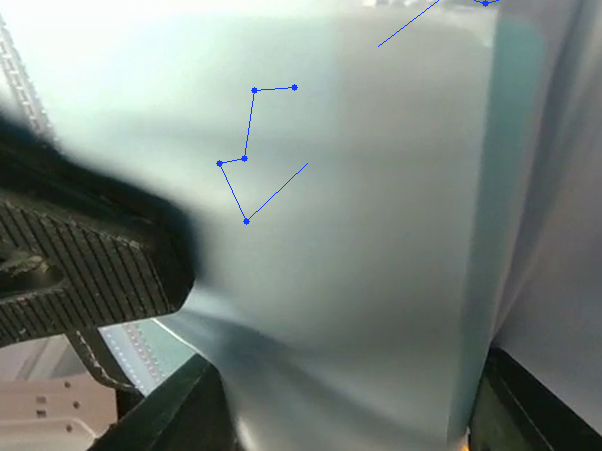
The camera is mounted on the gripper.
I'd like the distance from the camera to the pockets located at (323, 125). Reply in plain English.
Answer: 6.2 cm or so.
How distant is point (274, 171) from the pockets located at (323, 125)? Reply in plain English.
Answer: Estimated: 0.9 cm.
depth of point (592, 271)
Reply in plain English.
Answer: Its depth is about 8.8 cm.
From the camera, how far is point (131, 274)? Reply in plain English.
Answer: About 7.4 cm from the camera.
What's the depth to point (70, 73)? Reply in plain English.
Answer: The depth is 6.4 cm.
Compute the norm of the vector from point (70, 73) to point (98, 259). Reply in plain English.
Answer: It comes to 2.3 cm.
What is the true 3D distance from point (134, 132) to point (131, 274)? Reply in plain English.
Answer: ~1.9 cm
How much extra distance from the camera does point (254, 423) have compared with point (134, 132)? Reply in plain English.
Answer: Roughly 3.6 cm farther from the camera.
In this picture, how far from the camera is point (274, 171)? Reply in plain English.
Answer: Its depth is about 6.7 cm.
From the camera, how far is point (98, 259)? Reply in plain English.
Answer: The camera is 7.3 cm from point (98, 259).
